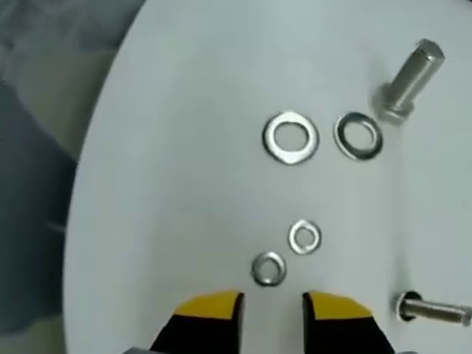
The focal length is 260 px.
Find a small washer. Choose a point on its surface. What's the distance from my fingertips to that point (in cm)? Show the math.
Where the fingertips would meet: pixel (271, 297), depth ~ 12.5 cm
Small washer: pixel (366, 153), depth ~ 16.0 cm
Forward = object depth - fingertip depth = 16.0 - 12.5 = 3.5 cm
Right of the fingertips ~ 6.2 cm
Down from the fingertips ~ -7.7 cm
Distance = sqrt(forward**2 + right**2 + down**2) = sqrt(3.5**2 + 6.2**2 + (-7.7)**2) = 10.5 cm
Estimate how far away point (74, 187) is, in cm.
14.9
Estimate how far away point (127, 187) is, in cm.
15.0
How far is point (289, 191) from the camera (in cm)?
15.2
